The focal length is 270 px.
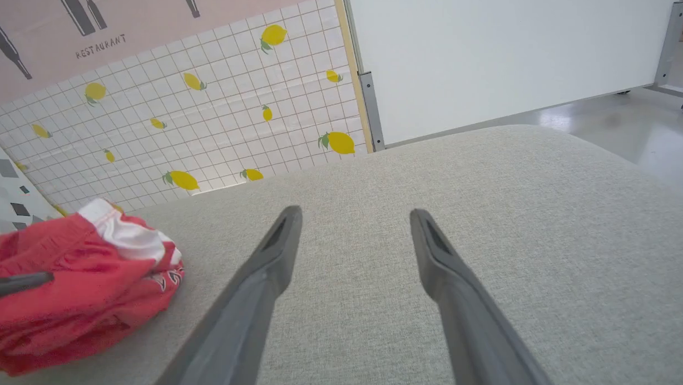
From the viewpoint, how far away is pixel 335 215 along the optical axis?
0.300 meters

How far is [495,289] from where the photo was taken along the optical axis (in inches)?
7.47

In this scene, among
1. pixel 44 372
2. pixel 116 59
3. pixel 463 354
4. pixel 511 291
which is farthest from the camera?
pixel 116 59

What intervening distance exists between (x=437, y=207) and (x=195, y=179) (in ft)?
3.132

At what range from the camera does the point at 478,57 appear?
0.950 metres

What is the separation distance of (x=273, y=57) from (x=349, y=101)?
0.826 ft

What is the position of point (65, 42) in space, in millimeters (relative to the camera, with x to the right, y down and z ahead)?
(-786, -429, 751)

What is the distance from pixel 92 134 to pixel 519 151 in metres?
1.199

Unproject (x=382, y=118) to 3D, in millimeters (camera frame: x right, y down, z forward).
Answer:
(159, -286, 1063)

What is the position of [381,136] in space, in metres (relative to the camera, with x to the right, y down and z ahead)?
(0.162, -0.224, 1.094)

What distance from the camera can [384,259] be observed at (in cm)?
23.3

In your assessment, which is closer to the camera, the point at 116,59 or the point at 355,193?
the point at 355,193

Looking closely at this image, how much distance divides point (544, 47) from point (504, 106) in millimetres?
228

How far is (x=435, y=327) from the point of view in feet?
0.585

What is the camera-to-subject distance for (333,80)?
0.819 meters

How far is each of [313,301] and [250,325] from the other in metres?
0.160

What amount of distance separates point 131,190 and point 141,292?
101.8cm

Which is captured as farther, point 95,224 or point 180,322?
point 180,322

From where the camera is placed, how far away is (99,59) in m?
0.781

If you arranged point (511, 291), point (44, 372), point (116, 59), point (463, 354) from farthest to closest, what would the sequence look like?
point (116, 59) → point (44, 372) → point (511, 291) → point (463, 354)

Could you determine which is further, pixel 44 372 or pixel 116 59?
pixel 116 59

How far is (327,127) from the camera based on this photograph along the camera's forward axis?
0.893 m

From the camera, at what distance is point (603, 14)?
87.2 centimetres
